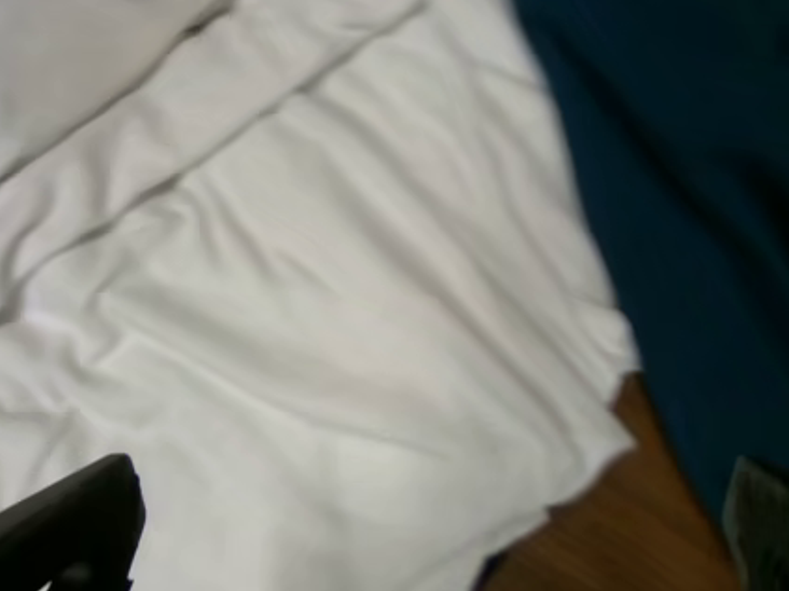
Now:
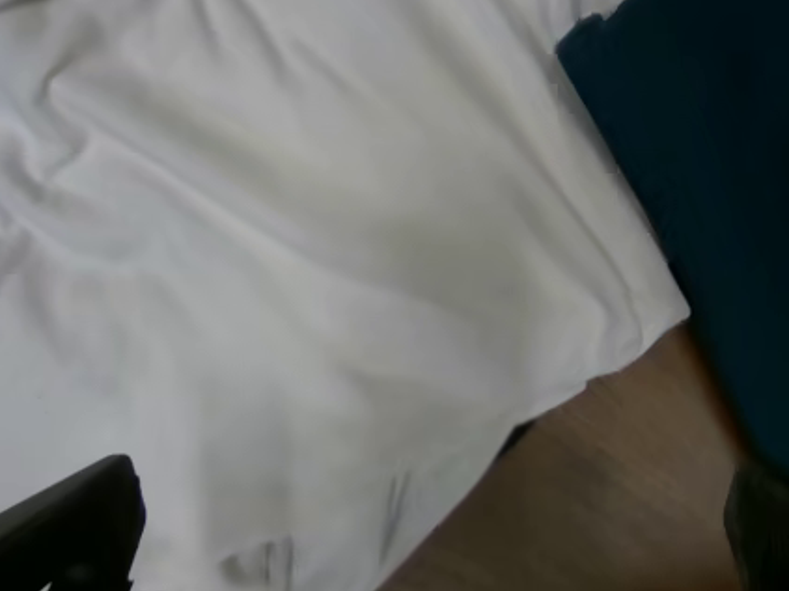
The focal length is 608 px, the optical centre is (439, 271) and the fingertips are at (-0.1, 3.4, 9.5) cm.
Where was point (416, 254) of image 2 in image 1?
[384, 406]
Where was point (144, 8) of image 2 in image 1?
[166, 237]
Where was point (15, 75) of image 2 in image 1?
[74, 292]
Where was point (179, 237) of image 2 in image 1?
[191, 405]
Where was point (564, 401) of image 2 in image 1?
[529, 532]
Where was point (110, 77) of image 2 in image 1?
[141, 288]
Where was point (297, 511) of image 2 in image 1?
out of view
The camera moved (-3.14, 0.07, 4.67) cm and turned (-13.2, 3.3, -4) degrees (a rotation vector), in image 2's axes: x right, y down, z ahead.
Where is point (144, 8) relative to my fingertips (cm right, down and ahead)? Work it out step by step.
Same point in image 1: (166, 237)
Lens distortion: small
With the camera's turn undone = (166, 237) rotated by (13.2, -3.3, 4) degrees = (117, 67)
Disparity in y = 67 - 8 = 59 px
Pixels from centre = 67 - 271 = -204 px
Depth = (focal length · move down - pixels from centre · move ahead) / disparity = (608 · 0.07 - (-204) · 4.67) / 59 = (42.56 - (-952.68)) / 59 = 995.24 / 59 = 16.9 cm
Right of the camera = (x - centre x) · depth / focal length = (144 - 439) · 16.9 / 608 = -8.2 cm
Down from the camera = (y - centre y) · depth / focal length = (8 - 271) · 16.9 / 608 = -7.3 cm
From the fingertips = (right, down, depth) - fingertips = (-8.2, -7.3, 16.9) - (-0.1, 3.4, 9.5) = (-8.1, -10.7, 7.4) cm
Is that point where the fingertips would close? no
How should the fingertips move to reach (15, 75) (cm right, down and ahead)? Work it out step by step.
Same point in image 1: (74, 292)
Lens distortion: small
With the camera's turn undone = (74, 292) rotated by (13.2, -3.3, 4) degrees = (19, 120)
Disparity in y = 120 - 75 = 45 px
Pixels from centre = 120 - 271 = -151 px
Depth = (focal length · move down - pixels from centre · move ahead) / disparity = (608 · 0.07 - (-151) · 4.67) / 45 = (42.56 - (-705.17)) / 45 = 747.73 / 45 = 16.6 cm
Right of the camera = (x - centre x) · depth / focal length = (15 - 439) · 16.6 / 608 = -11.6 cm
Down from the camera = (y - centre y) · depth / focal length = (75 - 271) · 16.6 / 608 = -5.4 cm
From the fingertips = (right, down, depth) - fingertips = (-11.6, -5.4, 16.6) - (-0.1, 3.4, 9.5) = (-11.5, -8.8, 7.1) cm
Is that point where the fingertips would close? no
